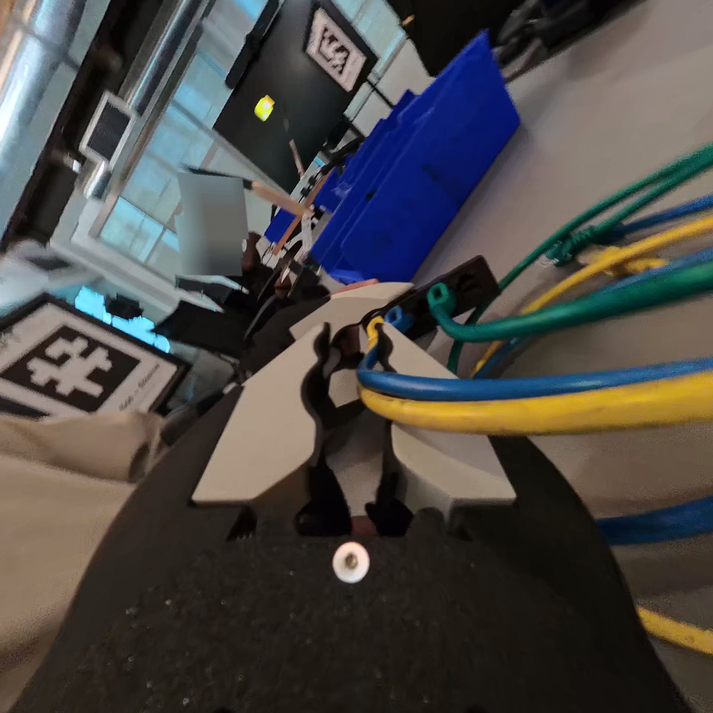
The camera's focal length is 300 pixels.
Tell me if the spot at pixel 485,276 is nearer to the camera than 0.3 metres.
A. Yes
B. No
A. Yes
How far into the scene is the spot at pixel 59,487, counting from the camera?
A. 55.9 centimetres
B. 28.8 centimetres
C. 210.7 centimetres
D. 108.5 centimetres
B. 28.8 centimetres
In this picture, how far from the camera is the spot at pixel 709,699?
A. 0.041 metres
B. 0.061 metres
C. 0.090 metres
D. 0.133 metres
C. 0.090 metres
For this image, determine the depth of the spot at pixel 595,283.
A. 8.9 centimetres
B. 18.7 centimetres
B. 18.7 centimetres
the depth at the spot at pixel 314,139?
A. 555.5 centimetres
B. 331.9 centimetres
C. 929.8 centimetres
B. 331.9 centimetres
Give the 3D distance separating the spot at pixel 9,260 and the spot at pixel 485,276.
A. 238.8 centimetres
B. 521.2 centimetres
B. 521.2 centimetres
